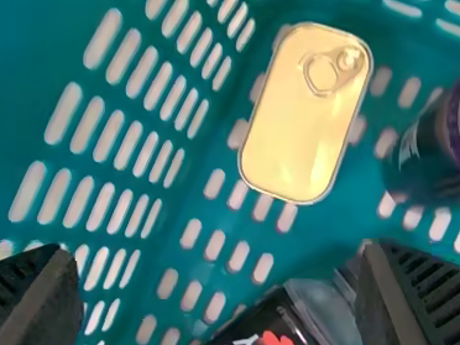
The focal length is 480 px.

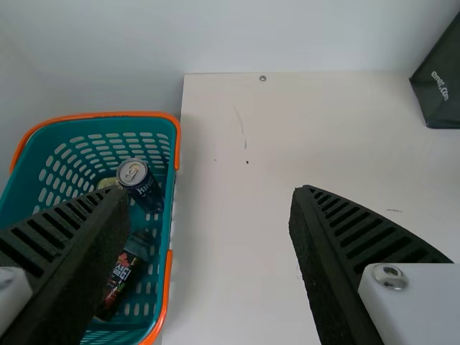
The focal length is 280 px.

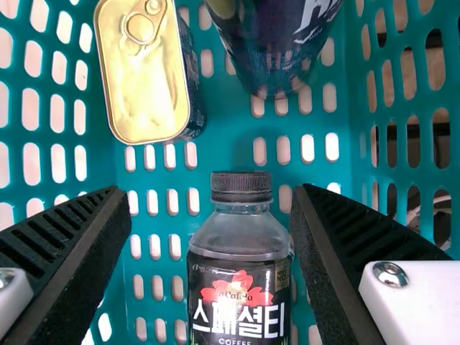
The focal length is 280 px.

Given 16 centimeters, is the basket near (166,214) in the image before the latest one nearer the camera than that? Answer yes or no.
No.
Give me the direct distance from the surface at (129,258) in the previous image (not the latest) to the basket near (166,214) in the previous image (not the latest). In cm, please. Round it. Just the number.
17
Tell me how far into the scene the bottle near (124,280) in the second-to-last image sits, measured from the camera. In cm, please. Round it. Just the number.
49
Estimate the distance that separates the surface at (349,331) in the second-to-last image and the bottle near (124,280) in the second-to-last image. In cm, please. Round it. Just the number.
50
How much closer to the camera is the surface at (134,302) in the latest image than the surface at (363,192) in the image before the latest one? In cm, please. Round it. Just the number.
23
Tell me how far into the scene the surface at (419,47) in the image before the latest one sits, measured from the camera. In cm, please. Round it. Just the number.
56
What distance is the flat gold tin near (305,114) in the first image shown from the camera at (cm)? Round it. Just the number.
27
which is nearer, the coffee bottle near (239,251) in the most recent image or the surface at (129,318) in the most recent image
coffee bottle near (239,251) in the most recent image
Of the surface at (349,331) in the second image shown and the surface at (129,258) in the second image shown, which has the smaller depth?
surface at (349,331) in the second image shown
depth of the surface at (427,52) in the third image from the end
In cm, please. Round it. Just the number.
31
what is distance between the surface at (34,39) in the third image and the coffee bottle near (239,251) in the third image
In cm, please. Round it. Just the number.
18
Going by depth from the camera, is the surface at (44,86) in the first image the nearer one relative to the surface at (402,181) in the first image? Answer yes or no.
Yes.
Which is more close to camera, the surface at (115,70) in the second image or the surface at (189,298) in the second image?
surface at (189,298) in the second image
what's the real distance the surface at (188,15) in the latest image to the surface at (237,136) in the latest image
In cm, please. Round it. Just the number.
10
